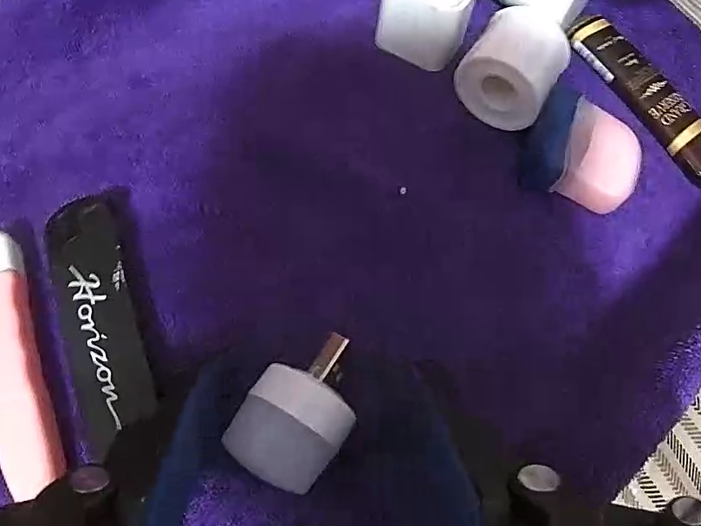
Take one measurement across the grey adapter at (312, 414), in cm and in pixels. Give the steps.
Actual span ≈ 2.3 cm
Endpoints: (258, 378), (347, 438)
Apparent span = √((347 − 258)² + (438 − 378)²) = 107 px
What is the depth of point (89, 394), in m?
0.114
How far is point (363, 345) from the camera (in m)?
0.130
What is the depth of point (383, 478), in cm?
11.6
